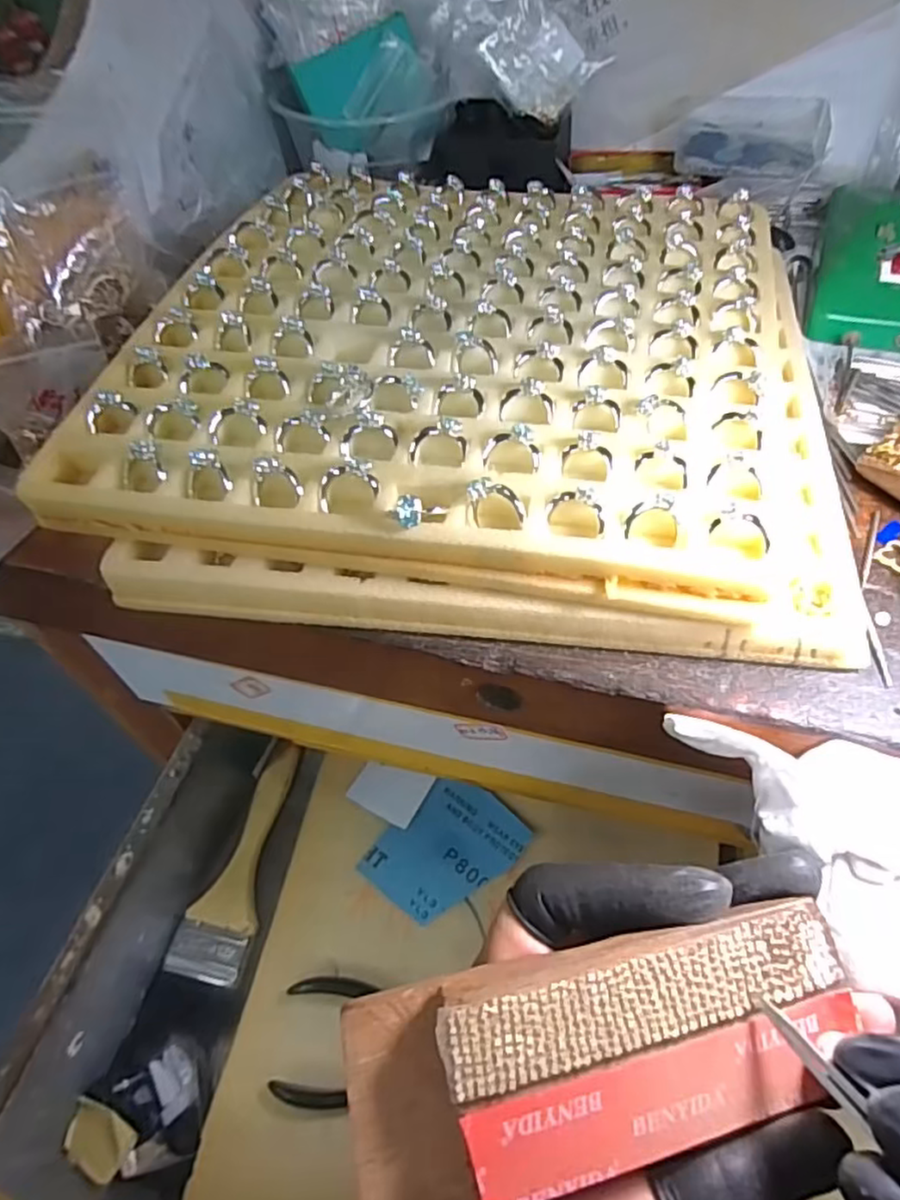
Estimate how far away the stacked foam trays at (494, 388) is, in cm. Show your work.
Edge pixels: (17, 479), (854, 554)
Physical size ≈ 36.5 cm
Size in pixels = √((854 - 17)² + (554 - 479)²) = 840 px
Focal length ≈ 670 px
Distance from the camera = focal length · physical size / size in pixels = 670 · 36.5 / 840 = 29.1 cm
